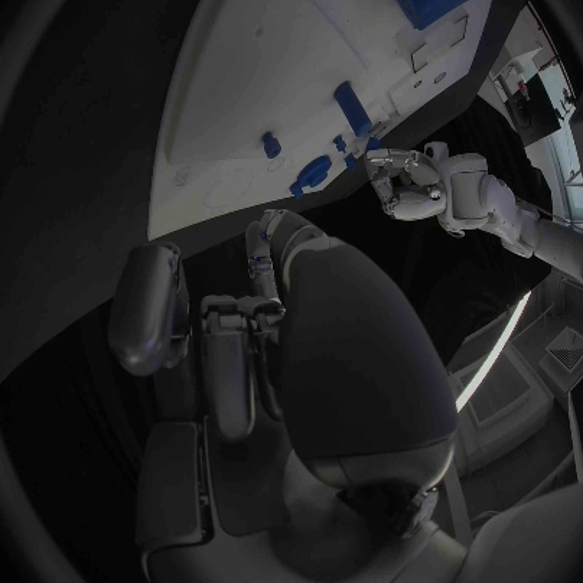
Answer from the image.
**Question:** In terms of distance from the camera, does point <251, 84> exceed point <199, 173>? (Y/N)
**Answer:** N

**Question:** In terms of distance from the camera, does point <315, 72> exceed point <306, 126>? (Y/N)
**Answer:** N

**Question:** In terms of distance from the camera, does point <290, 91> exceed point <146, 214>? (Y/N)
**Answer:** N

